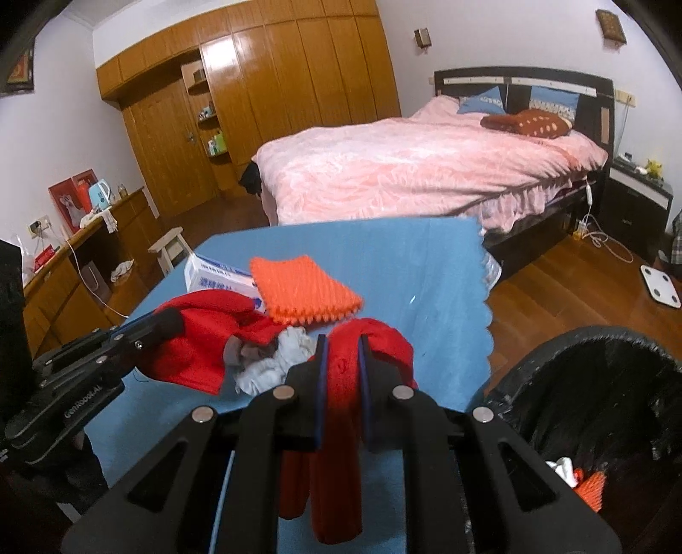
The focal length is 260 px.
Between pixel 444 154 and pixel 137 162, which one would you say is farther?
pixel 137 162

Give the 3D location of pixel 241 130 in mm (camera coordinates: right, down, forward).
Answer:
(-1151, -1699, 2464)

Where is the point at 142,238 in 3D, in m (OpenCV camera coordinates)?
(-1.545, -0.321, 1.572)

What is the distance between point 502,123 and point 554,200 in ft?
1.89

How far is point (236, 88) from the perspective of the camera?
216.0 cm

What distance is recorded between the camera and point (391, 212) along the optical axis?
2.001 feet

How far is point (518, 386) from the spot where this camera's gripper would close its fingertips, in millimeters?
137

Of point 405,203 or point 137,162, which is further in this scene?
point 137,162

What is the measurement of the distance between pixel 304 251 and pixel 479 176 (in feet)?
1.98

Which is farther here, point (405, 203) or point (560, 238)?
point (560, 238)

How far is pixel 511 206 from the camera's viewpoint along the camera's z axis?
748 millimetres

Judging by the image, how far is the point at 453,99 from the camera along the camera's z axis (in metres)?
1.85

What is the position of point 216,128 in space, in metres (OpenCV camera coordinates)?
(-1.514, -1.822, 2.495)

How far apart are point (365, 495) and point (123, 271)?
6.039 feet

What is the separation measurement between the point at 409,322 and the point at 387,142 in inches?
37.78

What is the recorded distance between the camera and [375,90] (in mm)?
2715

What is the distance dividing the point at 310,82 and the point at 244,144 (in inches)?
42.54

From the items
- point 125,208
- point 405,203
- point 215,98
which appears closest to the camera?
point 405,203

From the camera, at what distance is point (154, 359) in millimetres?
131

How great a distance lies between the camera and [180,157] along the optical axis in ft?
8.88

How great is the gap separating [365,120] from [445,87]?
119.3cm

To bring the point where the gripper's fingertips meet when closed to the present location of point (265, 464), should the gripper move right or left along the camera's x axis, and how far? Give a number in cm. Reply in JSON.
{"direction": "left", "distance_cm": 2.0}

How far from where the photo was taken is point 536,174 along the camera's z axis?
0.72 meters

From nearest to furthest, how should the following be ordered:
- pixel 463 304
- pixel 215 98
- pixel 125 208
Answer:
pixel 463 304
pixel 125 208
pixel 215 98

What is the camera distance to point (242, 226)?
6.745 feet

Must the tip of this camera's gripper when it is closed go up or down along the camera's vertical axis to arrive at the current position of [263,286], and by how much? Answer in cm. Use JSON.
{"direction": "up", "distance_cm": 2.9}

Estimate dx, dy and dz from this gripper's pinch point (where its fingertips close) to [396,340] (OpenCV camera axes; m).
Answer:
(0.028, -0.004, 0.006)
